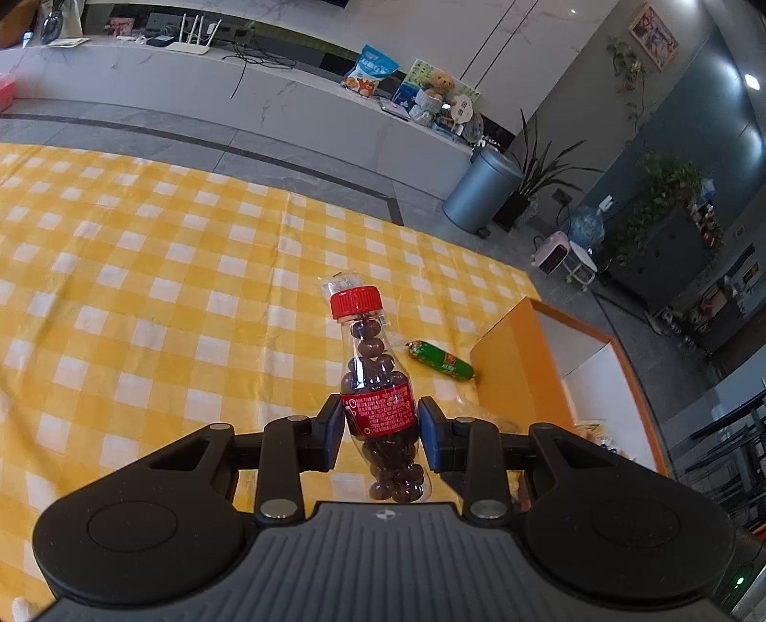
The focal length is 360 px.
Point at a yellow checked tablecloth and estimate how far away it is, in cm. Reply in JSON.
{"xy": [144, 287], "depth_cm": 28.5}
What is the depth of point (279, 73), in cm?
120.5
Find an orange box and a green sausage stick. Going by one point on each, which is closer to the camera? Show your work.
Orange box: at (522, 378), depth ≈ 35.1 cm
Green sausage stick: at (441, 360), depth ≈ 39.6 cm
Comparison: 35.1 < 39.6
Closer to the camera: orange box
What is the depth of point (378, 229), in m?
0.533
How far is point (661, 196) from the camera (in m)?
1.845
